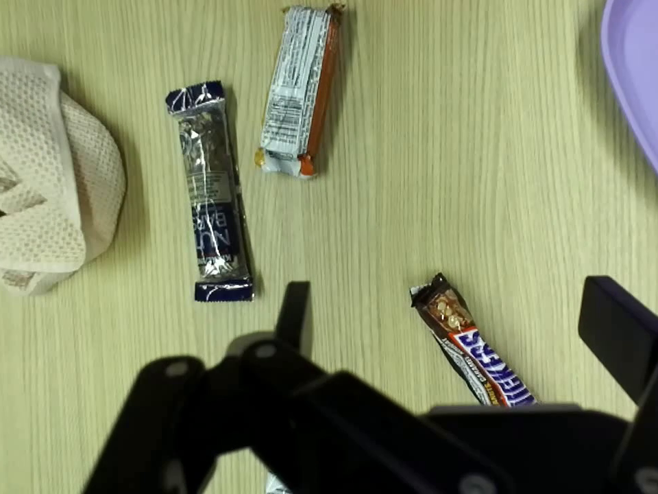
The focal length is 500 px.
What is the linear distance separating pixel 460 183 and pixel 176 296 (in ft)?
0.776

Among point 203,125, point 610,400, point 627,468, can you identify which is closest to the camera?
point 627,468

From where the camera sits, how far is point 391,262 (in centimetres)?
36.2

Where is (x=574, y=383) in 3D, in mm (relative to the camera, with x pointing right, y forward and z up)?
(166, 333, -93)

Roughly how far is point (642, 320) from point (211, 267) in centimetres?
30.4

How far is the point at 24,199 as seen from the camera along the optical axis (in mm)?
381

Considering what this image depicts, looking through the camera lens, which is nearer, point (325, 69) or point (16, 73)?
point (325, 69)

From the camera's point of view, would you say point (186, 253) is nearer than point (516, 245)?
No

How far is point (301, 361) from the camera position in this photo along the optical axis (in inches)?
4.41

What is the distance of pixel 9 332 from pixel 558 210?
454mm

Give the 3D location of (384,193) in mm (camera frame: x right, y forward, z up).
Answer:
(40, 362, 38)

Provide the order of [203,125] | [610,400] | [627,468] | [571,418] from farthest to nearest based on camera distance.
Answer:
[203,125] > [610,400] > [571,418] > [627,468]

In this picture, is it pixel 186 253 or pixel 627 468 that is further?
pixel 186 253

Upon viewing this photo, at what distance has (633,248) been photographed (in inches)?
12.59

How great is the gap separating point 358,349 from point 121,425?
28.4cm

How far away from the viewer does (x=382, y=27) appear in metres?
0.358

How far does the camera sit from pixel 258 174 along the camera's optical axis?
386mm

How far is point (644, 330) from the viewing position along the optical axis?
12.2 cm

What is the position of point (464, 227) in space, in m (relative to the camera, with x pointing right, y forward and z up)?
(0.095, 0.348, 0.014)

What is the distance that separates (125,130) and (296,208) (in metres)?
0.158

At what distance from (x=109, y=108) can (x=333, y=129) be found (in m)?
0.189

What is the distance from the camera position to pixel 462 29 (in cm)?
34.4

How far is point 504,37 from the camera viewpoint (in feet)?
1.105
